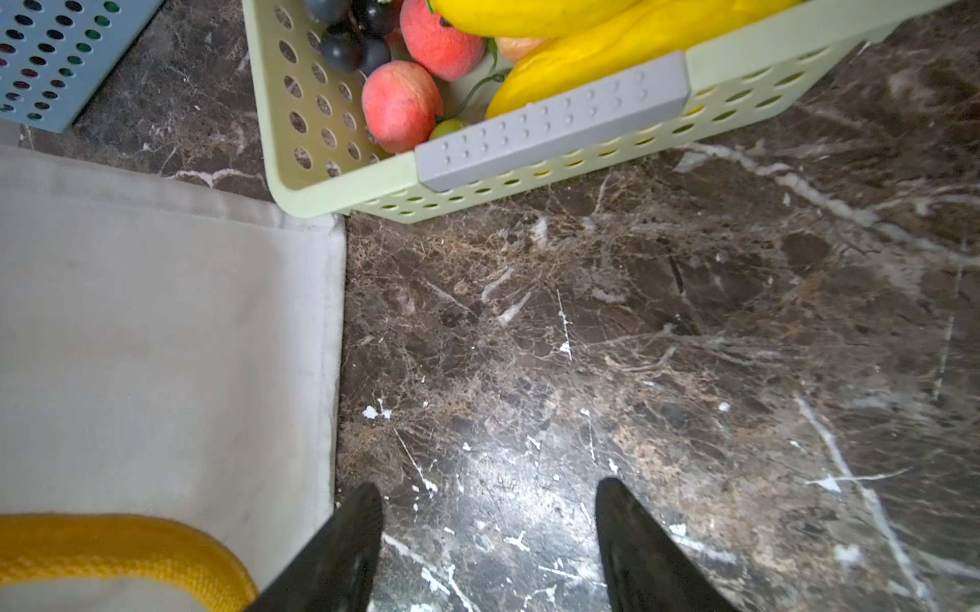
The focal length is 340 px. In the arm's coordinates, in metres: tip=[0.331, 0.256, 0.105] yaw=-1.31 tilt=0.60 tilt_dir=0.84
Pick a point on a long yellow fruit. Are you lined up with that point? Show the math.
Long yellow fruit: at (661, 26)
Spot straight below the gripper: (548, 408)
Gap right in the picture ~ 0.051 m
Gap up in the picture ~ 0.140 m
Picture right, in the arm's axes = (cos(yaw), sin(yaw)) = (cos(-1.31), sin(-1.31)) = (0.258, -0.966)
Picture up, in the arm's axes = (-sin(yaw), cos(yaw)) = (0.966, 0.258)
Move = gap right * picture right + gap up * picture up = 0.051 * (0.258, -0.966) + 0.140 * (0.966, 0.258) = (0.148, -0.013) m
Target = tip + move = (0.331, 0.256) + (0.148, -0.013) = (0.479, 0.243) m
Length of the move = sqrt(0.148**2 + (-0.013)**2) = 0.149 m
Lined up (within 0.02 m)? 0.149 >= 0.02, so no
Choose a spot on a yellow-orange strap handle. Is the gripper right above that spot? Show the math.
Yellow-orange strap handle: at (120, 553)
Spot straight below the gripper: (548, 408)
Gap right in the picture ~ -0.122 m
Gap up in the picture ~ -0.026 m
Picture right, in the arm's axes = (cos(yaw), sin(yaw)) = (cos(-1.31), sin(-1.31)) = (0.258, -0.966)
Picture up, in the arm's axes = (-sin(yaw), cos(yaw)) = (0.966, 0.258)
Move = gap right * picture right + gap up * picture up = -0.122 * (0.258, -0.966) + (-0.026) * (0.966, 0.258) = (-0.057, 0.111) m
Target = tip + move = (0.331, 0.256) + (-0.057, 0.111) = (0.274, 0.367) m
Length of the move = sqrt((-0.057)**2 + 0.111**2) = 0.125 m
Lined up (within 0.02 m)? 0.125 >= 0.02, so no
